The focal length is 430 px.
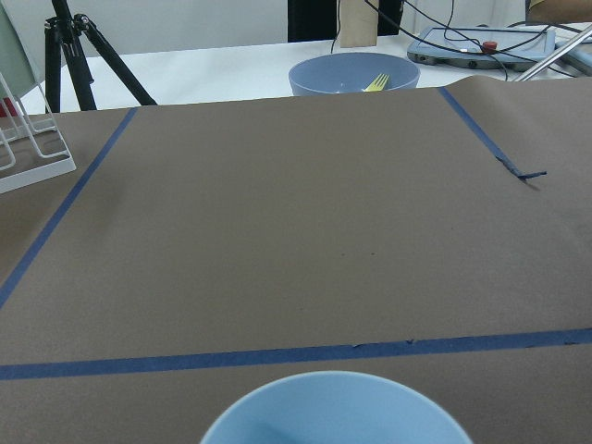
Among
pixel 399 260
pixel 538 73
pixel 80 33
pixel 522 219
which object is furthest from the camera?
pixel 538 73

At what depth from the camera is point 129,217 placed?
14.29 inches

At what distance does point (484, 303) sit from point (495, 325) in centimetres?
1.7

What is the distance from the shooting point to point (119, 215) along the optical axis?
0.36 meters

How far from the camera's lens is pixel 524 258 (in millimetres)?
296

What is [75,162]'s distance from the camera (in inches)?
17.67

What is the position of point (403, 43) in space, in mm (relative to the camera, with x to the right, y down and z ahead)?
(265, -447, 1064)

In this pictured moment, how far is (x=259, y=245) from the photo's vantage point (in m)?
0.32

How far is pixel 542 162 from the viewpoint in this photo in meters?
0.40

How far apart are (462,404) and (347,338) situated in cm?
6.9

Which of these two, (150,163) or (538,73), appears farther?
(538,73)

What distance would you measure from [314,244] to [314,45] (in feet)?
3.04

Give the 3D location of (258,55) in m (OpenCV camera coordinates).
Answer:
(-0.095, -0.423, 1.075)

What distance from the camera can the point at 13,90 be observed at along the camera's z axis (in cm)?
41.8

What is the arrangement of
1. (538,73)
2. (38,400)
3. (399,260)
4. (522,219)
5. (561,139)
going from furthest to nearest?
1. (538,73)
2. (561,139)
3. (522,219)
4. (399,260)
5. (38,400)

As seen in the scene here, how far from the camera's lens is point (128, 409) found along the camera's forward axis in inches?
8.82

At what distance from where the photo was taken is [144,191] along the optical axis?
1.293ft

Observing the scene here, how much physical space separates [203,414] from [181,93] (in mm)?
791

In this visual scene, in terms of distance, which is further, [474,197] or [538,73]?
[538,73]

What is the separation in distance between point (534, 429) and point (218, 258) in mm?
215

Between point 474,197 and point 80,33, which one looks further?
point 80,33

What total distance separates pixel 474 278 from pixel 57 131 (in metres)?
0.47

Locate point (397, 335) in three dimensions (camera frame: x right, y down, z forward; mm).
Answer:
(59, 65, 251)
